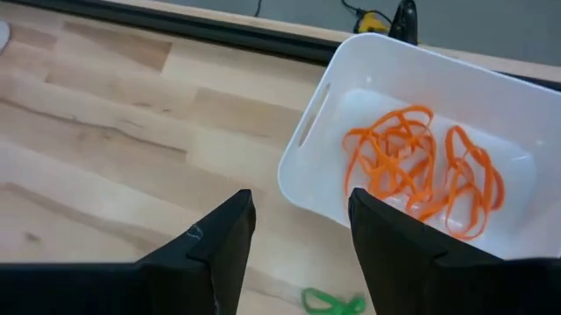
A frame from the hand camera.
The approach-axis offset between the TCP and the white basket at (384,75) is 6.4 inches.
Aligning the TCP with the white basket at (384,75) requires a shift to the right.
